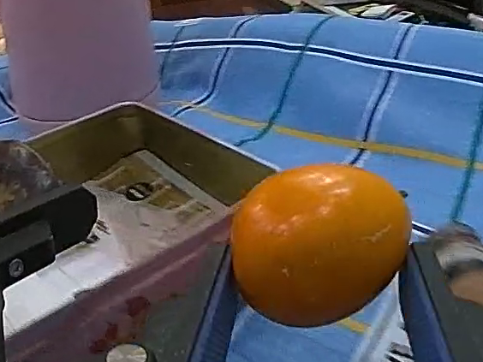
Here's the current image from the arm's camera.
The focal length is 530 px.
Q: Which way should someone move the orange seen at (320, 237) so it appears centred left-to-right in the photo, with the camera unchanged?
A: Left.
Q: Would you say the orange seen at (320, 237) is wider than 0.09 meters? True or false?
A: False.
